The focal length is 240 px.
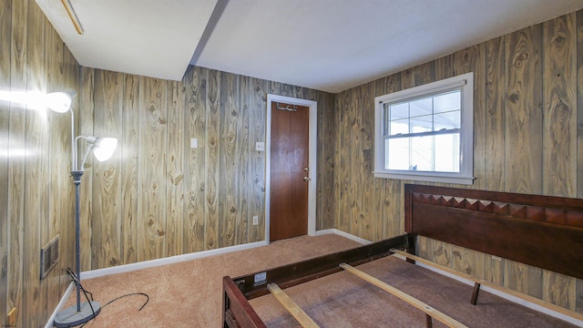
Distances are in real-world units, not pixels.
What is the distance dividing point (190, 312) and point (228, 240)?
50.3 inches

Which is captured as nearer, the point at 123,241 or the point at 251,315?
the point at 251,315

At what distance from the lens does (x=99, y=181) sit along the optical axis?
8.32 ft

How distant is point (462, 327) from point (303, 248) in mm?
2139

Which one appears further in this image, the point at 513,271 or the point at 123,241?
the point at 123,241

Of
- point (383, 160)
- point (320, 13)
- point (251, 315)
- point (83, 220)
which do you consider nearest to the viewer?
point (251, 315)

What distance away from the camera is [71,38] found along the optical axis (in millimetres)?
1900

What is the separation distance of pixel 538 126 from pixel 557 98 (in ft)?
0.74

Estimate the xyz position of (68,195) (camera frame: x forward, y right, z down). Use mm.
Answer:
(2162, -2005, 283)

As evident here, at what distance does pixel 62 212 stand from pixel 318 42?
2.70m

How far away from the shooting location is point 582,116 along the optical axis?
178 centimetres

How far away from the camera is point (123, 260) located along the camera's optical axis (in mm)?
2613

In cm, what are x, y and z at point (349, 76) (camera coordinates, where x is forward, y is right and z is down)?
(325, 78, -119)

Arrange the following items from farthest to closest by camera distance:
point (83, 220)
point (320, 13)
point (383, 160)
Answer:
point (383, 160)
point (83, 220)
point (320, 13)

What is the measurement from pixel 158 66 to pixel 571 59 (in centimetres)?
354

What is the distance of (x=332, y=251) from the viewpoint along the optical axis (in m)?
3.28

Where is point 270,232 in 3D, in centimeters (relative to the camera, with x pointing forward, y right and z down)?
(358, -32, 102)

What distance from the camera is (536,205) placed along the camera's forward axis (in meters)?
1.94

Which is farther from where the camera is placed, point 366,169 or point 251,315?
point 366,169

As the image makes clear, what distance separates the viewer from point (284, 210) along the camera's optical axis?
12.2 feet

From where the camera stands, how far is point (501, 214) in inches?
83.4

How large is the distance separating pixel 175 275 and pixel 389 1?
3.13 metres

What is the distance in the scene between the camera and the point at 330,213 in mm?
4043
